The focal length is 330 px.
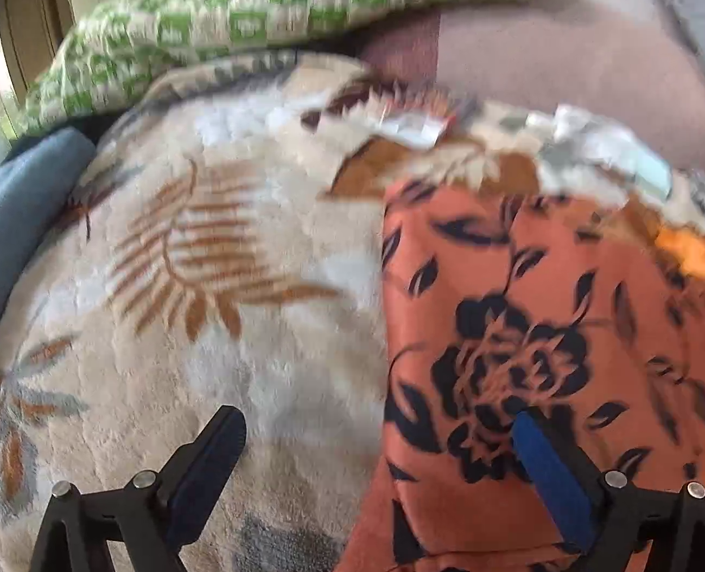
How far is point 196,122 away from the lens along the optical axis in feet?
0.900

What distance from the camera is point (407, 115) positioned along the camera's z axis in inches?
10.27

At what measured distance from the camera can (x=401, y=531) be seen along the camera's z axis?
0.083 m

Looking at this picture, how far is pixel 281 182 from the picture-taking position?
216 mm

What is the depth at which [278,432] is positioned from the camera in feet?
0.401

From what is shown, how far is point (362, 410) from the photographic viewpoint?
12.8 centimetres

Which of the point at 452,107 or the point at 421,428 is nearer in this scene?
the point at 421,428

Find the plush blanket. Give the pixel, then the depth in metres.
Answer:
[188,268], 0.173 metres

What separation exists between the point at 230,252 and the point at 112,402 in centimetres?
10.4

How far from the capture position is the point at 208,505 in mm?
74

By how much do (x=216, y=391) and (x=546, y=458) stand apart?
129 mm

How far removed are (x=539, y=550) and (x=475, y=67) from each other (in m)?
0.400

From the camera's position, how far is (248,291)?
0.535 ft

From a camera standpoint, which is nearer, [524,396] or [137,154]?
[524,396]

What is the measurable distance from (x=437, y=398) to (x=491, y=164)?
19.6 cm

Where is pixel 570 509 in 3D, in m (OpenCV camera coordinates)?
(0.055, 0.056, 0.057)

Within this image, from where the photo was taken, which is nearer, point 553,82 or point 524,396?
point 524,396

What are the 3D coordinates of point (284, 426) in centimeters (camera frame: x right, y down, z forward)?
(-2.8, 5.6, 12.4)
